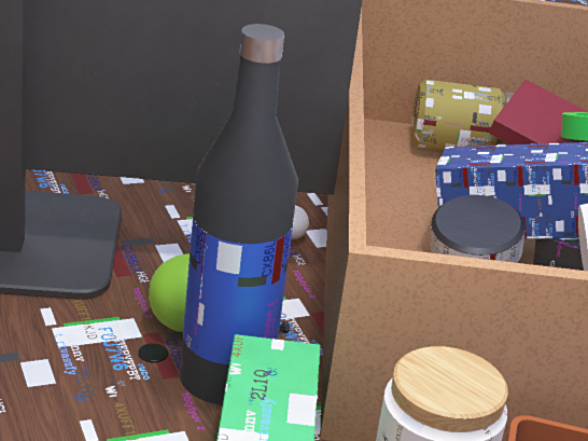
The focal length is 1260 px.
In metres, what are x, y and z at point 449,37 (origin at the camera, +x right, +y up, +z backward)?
(0.178, 0.209, -1.430)

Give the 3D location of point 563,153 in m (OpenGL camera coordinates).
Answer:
(0.255, 0.063, -1.181)

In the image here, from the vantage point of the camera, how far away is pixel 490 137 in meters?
1.39

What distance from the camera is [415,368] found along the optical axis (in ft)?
2.73

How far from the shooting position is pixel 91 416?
0.97 m

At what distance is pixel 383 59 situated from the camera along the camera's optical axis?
4.749 ft

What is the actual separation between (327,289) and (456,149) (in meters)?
0.22

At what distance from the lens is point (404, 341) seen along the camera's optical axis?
92.8cm

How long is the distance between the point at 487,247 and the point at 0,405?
43.5 cm

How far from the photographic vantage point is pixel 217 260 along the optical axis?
0.94 metres

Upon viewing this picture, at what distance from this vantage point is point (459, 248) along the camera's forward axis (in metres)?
1.11

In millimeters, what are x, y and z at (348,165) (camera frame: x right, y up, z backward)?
(44, 45, -1022)

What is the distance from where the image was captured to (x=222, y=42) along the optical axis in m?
1.07

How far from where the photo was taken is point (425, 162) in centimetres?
140.4

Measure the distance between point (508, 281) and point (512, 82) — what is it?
1.970 ft
